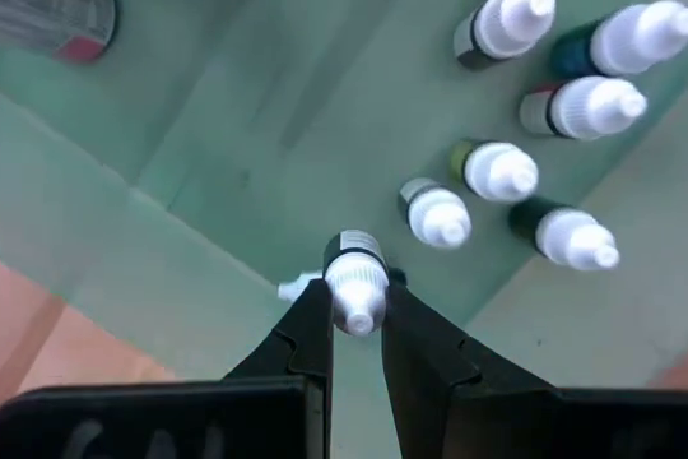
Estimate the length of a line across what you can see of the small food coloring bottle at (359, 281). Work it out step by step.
True size ≈ 1.5 cm
Edges: (330, 289), (387, 275)
Size in pixels = sqrt((387 - 330)^2 + (289 - 275)^2) = 59 px
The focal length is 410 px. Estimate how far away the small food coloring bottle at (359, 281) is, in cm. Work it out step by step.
Distance from the camera = focal length * true size / size in pixels = 410 * 1.5 / 59 = 10.4 cm
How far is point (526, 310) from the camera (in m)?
0.173
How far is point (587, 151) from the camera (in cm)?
15.6
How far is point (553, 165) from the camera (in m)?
0.158
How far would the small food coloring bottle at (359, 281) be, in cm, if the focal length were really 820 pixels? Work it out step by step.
Distance from the camera = focal length * true size / size in pixels = 820 * 1.5 / 59 = 20.8 cm
